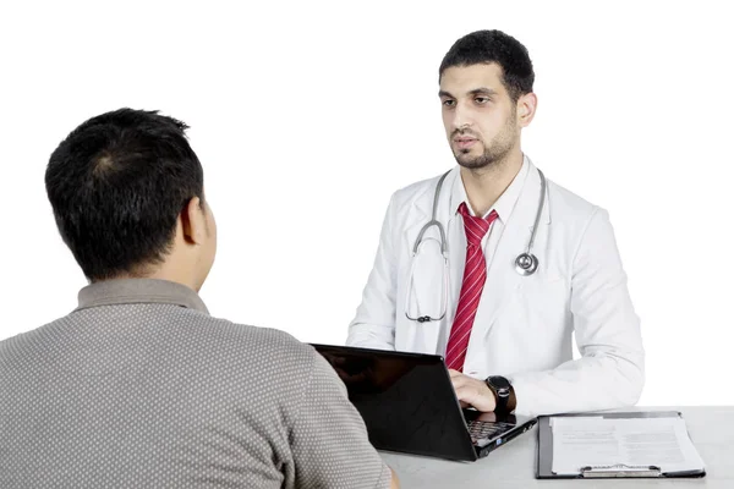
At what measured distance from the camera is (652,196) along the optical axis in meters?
4.36

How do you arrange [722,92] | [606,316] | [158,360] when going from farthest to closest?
[722,92]
[606,316]
[158,360]

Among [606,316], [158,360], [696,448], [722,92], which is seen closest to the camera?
[158,360]

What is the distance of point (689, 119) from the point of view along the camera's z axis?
14.2 feet

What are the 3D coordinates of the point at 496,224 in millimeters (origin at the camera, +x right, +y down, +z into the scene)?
(357, -56, 2807)

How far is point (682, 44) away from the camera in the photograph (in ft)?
14.1

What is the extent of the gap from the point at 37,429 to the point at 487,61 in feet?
6.02

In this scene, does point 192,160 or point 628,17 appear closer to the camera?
point 192,160

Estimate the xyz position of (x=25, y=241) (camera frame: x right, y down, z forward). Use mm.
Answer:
(-1542, -14, 4574)

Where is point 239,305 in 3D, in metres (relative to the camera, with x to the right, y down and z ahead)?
(-0.58, 0.28, 4.61)

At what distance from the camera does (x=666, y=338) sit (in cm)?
440

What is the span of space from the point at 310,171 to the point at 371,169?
11.1 inches

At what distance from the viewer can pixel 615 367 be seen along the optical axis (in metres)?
2.47

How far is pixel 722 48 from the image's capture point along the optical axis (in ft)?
14.1

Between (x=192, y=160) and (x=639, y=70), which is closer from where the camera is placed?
(x=192, y=160)

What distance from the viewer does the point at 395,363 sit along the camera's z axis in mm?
1876

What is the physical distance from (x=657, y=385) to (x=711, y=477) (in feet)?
8.88

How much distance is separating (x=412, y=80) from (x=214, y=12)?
3.09ft

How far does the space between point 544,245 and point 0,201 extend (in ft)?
9.24

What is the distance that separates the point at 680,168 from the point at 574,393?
91.3 inches

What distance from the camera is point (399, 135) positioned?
446 centimetres

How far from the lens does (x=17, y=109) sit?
4.55 m

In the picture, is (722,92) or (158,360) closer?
(158,360)
